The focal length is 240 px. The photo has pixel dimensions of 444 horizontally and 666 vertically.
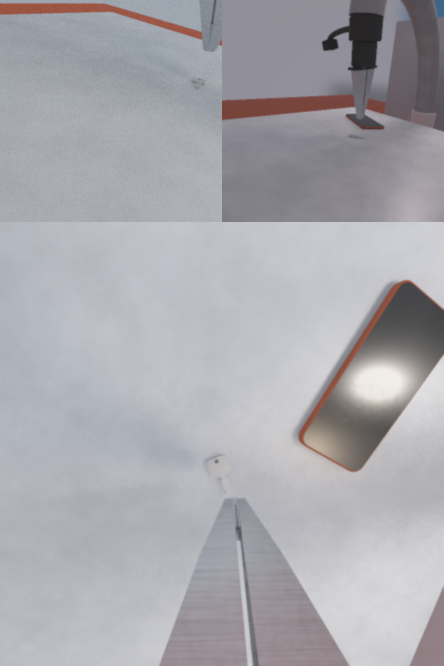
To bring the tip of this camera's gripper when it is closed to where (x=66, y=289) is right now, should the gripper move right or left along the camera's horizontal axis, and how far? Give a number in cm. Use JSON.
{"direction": "left", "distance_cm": 12.2}

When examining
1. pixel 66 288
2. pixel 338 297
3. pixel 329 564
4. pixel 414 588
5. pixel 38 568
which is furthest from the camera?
pixel 414 588

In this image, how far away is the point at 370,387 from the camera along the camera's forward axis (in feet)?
0.696

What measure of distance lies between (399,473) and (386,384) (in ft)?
0.327

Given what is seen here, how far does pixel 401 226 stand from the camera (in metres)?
0.188

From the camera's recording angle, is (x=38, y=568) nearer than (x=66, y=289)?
No

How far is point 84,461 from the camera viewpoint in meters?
0.211

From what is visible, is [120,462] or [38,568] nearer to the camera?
[120,462]

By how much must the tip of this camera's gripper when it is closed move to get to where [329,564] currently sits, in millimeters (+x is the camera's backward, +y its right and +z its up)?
(-91, 112, -91)

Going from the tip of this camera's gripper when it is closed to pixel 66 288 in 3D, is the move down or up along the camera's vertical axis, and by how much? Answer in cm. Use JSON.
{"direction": "up", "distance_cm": 15.7}

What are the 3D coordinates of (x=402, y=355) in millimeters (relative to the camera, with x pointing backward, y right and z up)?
(-207, 154, 76)

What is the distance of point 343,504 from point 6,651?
1.281 feet

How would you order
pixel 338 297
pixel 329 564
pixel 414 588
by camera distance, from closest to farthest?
pixel 338 297 → pixel 329 564 → pixel 414 588

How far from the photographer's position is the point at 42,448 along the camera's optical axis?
20.4 cm

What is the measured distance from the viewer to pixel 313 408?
0.724 ft

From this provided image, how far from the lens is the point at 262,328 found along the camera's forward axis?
0.646 feet

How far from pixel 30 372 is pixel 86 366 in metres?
0.042

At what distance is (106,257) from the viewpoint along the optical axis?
173 mm

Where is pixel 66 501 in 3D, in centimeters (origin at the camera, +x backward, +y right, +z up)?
(-21.9, -14.0, -5.2)

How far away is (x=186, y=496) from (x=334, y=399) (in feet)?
0.524

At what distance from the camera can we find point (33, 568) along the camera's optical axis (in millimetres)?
234

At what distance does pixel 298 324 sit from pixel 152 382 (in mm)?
129

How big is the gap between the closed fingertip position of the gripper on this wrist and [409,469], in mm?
197

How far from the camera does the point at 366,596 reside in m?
0.294

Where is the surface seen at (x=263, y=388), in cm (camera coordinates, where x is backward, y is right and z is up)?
(-21.0, 3.6, 4.9)

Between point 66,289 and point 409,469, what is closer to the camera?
point 66,289

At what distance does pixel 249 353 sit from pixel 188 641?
18.9 centimetres
